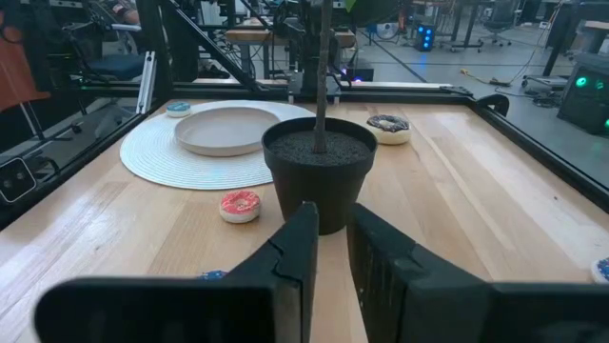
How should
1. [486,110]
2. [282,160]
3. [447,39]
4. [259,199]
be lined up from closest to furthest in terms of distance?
1. [282,160]
2. [259,199]
3. [486,110]
4. [447,39]

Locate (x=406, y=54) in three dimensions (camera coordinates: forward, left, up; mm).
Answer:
(4011, -1340, 1528)

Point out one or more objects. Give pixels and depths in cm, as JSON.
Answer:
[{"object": "plant pot", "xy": [320, 171], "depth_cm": 28.0}]

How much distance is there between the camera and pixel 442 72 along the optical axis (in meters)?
3.434

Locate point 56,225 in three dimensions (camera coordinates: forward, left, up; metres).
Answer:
(0.347, 0.282, -0.061)

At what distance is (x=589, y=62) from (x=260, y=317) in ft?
13.326

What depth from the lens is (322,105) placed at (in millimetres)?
312

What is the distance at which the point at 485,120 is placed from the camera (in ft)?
2.135

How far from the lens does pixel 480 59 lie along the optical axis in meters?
3.979

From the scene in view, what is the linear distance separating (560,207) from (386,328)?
445mm

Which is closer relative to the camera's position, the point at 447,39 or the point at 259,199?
the point at 259,199

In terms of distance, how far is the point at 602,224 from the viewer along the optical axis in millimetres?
362

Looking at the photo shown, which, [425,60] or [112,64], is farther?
[425,60]

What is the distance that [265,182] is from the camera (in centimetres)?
42.9

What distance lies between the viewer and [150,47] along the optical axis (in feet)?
2.288

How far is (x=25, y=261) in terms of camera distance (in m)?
0.301

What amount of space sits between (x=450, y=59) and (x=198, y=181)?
4271 millimetres

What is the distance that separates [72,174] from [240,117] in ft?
0.954
